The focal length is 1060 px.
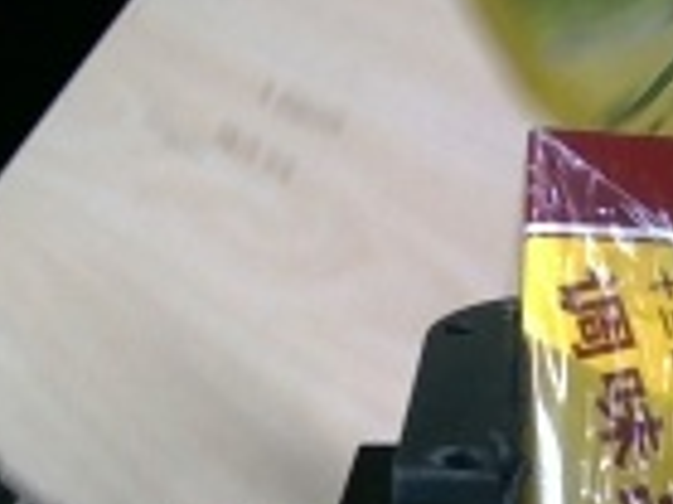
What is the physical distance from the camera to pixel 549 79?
19.7 centimetres

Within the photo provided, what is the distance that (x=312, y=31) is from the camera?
1.455 feet

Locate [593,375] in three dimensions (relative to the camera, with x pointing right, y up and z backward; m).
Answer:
(0.023, -0.011, -0.091)

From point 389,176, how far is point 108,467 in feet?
0.48

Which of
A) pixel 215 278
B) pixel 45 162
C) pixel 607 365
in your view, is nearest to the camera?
pixel 607 365

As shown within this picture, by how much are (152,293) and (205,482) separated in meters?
0.09

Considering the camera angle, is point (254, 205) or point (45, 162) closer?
point (254, 205)

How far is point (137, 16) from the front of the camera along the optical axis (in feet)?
1.70

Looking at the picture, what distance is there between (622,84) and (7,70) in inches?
35.45

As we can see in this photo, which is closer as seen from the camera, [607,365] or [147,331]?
[607,365]

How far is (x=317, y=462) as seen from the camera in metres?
0.35

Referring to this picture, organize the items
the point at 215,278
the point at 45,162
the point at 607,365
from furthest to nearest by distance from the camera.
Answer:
the point at 45,162
the point at 215,278
the point at 607,365

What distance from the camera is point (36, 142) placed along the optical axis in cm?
51.7

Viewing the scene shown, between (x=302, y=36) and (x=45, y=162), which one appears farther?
(x=45, y=162)

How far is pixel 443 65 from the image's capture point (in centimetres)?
39.2

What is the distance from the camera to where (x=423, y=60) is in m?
0.40

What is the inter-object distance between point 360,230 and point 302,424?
0.236ft

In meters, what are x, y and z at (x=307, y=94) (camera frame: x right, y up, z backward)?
(-0.010, 0.062, -0.428)

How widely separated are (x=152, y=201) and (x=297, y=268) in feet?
0.30

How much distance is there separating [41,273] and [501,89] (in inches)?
8.53

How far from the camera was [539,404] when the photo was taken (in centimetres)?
9.0

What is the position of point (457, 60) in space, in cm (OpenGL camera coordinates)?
(4.5, 7.0, -38.9)

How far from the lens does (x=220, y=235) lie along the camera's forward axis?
0.42 meters
